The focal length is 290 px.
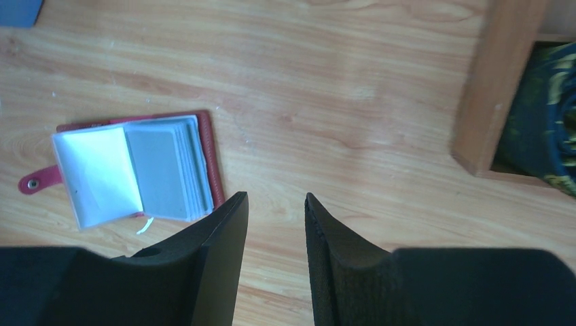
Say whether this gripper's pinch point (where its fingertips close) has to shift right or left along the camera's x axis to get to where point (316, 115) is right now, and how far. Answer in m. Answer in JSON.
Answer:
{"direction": "right", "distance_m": 0.033}

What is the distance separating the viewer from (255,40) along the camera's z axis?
23.7 cm

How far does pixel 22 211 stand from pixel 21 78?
16.5cm

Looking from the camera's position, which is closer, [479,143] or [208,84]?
[479,143]

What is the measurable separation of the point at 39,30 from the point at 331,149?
292 millimetres

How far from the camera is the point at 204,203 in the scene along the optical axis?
28.2 cm

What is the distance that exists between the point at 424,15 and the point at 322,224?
0.19 meters

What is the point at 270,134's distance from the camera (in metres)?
0.26

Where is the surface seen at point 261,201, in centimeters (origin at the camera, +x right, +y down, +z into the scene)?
(-2.3, 3.9, 28.4)

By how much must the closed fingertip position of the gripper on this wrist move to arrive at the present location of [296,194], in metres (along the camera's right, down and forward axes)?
(0.017, 0.012, 0.126)

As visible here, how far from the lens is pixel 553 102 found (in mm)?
152

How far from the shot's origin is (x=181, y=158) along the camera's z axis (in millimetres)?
262

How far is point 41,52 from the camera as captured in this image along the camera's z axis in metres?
0.28

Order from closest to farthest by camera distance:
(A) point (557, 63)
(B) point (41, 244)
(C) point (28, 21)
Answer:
(A) point (557, 63)
(C) point (28, 21)
(B) point (41, 244)

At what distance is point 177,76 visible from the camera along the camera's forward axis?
25.9cm

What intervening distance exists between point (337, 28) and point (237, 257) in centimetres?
18.6

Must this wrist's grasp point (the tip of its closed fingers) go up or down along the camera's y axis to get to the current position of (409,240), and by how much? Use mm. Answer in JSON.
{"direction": "down", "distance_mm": 53}

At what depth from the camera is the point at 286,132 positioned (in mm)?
258

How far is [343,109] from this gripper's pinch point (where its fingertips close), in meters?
0.12

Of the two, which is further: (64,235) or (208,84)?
(64,235)

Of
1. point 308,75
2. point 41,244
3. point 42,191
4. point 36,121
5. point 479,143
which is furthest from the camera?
point 41,244

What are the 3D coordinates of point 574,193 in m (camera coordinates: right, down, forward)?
(0.161, 0.018, 0.161)

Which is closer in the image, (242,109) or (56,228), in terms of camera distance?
(242,109)

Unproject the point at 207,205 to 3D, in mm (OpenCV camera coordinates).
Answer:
(-75, 43, 282)

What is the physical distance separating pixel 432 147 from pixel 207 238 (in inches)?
8.37

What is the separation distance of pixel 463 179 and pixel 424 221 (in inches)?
1.91

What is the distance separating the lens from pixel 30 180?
287mm
